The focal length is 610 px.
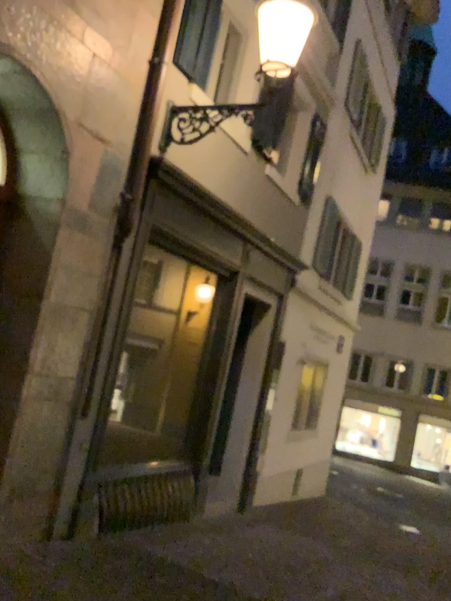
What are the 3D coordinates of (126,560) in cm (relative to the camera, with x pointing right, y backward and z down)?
(-74, -449, 194)

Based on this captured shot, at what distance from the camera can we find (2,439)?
4.17 metres

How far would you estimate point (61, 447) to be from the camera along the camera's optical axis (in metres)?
4.60

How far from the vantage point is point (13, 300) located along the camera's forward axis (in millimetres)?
4323

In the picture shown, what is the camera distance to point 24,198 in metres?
4.41

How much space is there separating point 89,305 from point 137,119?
153cm

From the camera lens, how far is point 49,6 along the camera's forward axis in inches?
154

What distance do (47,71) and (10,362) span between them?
1980 mm

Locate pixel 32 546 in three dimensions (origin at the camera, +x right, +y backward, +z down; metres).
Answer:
(-1.34, -4.16, 1.71)

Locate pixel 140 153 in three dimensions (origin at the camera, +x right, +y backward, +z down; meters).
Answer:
(-0.69, -4.93, -1.19)

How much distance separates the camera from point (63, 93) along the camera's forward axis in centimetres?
417

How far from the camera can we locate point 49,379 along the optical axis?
4403 mm

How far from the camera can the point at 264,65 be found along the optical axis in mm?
4894

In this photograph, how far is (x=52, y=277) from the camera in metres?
4.30
